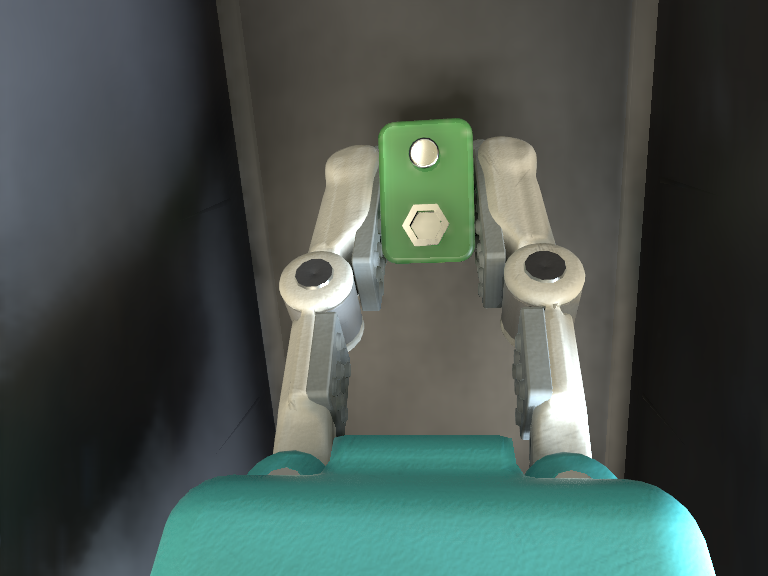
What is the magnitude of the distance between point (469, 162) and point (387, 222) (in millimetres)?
19

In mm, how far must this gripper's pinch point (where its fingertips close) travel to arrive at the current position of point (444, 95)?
43

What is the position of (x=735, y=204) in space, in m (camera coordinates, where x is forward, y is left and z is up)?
(0.110, -0.068, 0.016)

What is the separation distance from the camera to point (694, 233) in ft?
0.415

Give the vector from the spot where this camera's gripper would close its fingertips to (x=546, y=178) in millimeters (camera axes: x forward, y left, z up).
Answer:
(32, -33, 12)

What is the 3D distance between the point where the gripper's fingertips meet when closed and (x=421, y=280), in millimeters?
46

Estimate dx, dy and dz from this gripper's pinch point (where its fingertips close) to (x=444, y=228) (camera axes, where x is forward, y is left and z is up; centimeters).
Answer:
(-1.7, -0.1, -0.7)

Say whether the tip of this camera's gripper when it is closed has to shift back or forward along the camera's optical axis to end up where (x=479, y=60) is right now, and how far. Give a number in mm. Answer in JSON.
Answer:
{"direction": "forward", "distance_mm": 25}

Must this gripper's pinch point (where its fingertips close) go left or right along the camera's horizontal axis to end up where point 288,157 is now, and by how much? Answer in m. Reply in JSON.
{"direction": "left", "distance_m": 0.036}

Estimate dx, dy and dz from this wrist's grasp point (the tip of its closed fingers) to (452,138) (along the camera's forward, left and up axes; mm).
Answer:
(-14, -3, 10)

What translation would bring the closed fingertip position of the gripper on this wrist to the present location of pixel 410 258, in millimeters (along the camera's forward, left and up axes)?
(-12, 5, -12)

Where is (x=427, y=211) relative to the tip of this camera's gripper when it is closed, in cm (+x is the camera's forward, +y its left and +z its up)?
(-1.4, 0.2, -0.3)

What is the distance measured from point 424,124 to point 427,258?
2.5cm

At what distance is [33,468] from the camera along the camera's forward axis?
8.8 centimetres

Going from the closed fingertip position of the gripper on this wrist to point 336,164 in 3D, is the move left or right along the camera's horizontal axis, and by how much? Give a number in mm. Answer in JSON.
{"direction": "left", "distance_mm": 19}

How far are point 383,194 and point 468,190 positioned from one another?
1.6 centimetres

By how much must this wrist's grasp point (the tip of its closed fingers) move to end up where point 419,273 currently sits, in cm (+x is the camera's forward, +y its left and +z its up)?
(4.3, -0.1, -1.3)

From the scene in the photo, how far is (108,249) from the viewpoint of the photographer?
0.106m

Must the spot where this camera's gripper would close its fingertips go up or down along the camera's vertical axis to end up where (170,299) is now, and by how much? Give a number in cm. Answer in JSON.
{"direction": "down", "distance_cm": 2.0}

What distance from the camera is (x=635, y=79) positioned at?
0.141m
